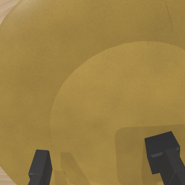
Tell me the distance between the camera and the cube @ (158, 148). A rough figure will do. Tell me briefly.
0.10 m or so.

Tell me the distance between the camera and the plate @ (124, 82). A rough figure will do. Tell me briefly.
0.10 m or so.

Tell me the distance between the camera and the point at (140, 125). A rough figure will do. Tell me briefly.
0.11 m or so.

